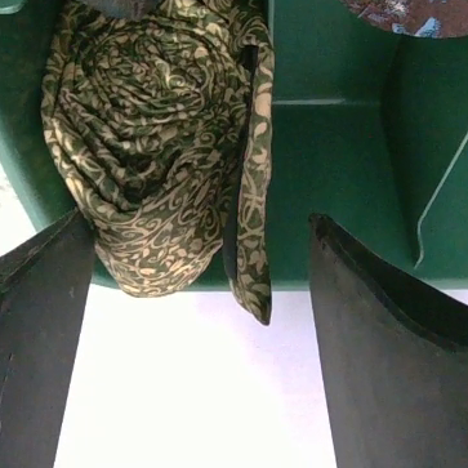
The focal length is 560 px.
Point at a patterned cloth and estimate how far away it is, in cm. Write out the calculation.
Position in the image: (154, 97)
Edges: (50, 150), (269, 152)
Size in pixels = sqrt((269 - 50)^2 + (152 - 150)^2) = 219 px
Real size ≈ 5.3 cm
Depth = focal length * real size / size in pixels = 560 * 5.3 / 219 = 13.6 cm
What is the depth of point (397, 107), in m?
0.213
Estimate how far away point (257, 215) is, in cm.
13.1
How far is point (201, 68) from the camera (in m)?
0.131
